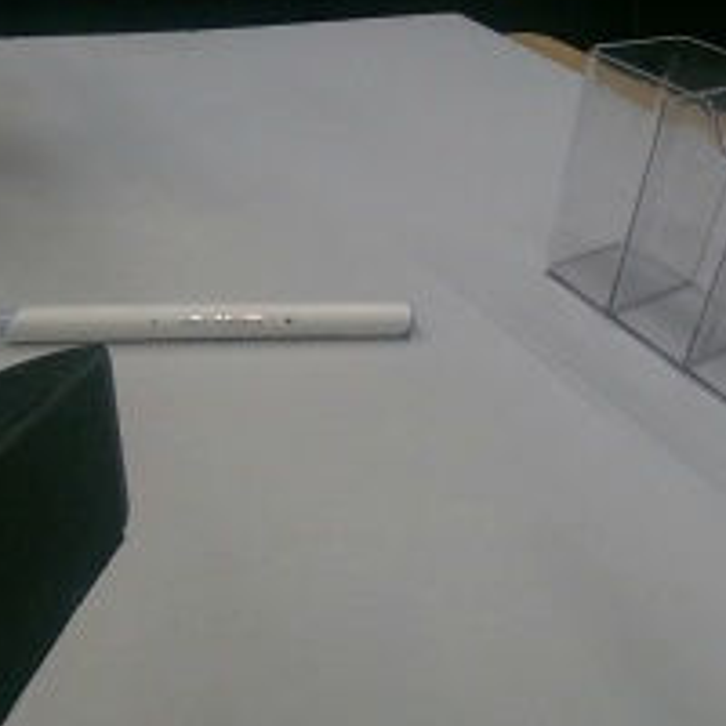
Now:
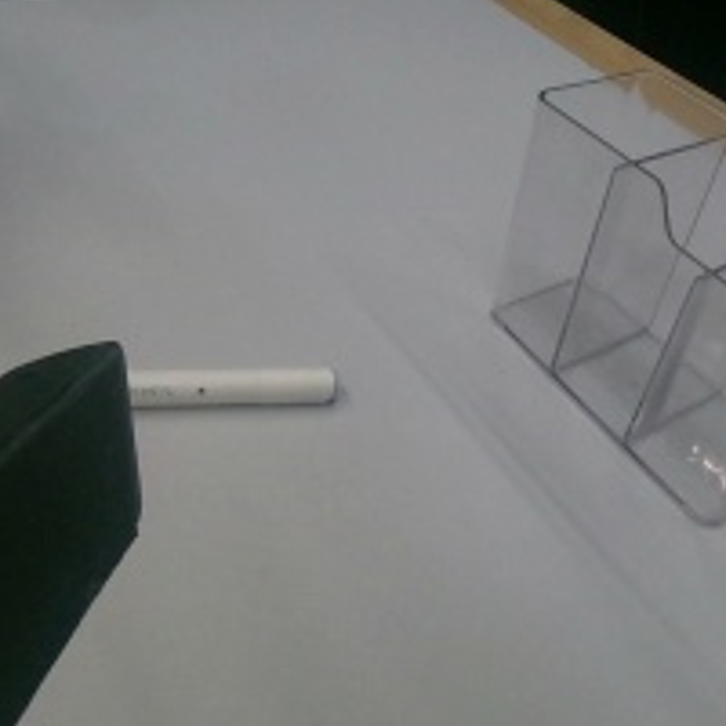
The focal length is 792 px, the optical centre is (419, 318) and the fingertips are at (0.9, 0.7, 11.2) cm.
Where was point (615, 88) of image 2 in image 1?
[659, 50]
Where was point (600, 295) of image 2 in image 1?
[646, 257]
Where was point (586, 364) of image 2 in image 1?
[639, 308]
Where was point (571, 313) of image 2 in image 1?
[621, 269]
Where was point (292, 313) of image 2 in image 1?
[362, 269]
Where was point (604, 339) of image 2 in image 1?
[654, 288]
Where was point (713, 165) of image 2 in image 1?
out of view
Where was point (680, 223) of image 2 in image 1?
out of view
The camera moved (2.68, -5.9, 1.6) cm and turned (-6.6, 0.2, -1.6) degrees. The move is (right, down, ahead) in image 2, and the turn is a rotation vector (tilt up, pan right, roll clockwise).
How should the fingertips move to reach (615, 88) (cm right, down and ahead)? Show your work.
Match in image 1: (659, 50)
Lens distortion: small
Corrected for the turn = (659, 50) rotated by (6.6, -0.2, 1.6) degrees = (676, -49)
Parallax in y = -49 - 88 = -137 px
Pixels from centre = -49 - 318 = -367 px
Depth = (focal length * move down - pixels from centre * move ahead) / parallax = (792 * (-5.9) - (-367) * 1.6) / (-137) = (-4672.8 - (-587.2)) / (-137) = -4085.6 / (-137) = 29.8 cm
Right of the camera = (x - centre x) * depth / focal length = (615 - 419) * 29.8 / 792 = 7.4 cm
Down from the camera = (y - centre y) * depth / focal length = (88 - 318) * 29.8 / 792 = -8.7 cm
From the fingertips = (right, down, depth) - fingertips = (7.4, -8.7, 29.8) - (0.9, 0.7, 11.2) = (6.5, -9.4, 18.6) cm
If I closed now, would that point be between the fingertips? no
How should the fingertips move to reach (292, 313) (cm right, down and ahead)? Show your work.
Match in image 1: (362, 269)
Lens distortion: small
Corrected for the turn = (362, 269) rotated by (6.6, -0.2, 1.6) degrees = (361, 175)
Parallax in y = 175 - 313 = -138 px
Pixels from centre = 175 - 318 = -143 px
Depth = (focal length * move down - pixels from centre * move ahead) / parallax = (792 * (-5.9) - (-143) * 1.6) / (-138) = (-4672.8 - (-228.8)) / (-138) = -4444 / (-138) = 32.2 cm
Right of the camera = (x - centre x) * depth / focal length = (292 - 419) * 32.2 / 792 = -5.2 cm
Down from the camera = (y - centre y) * depth / focal length = (313 - 318) * 32.2 / 792 = -0.2 cm
From the fingertips = (right, down, depth) - fingertips = (-5.2, -0.2, 32.2) - (0.9, 0.7, 11.2) = (-6.1, -0.9, 21.0) cm
If I closed now, would that point be between the fingertips? no
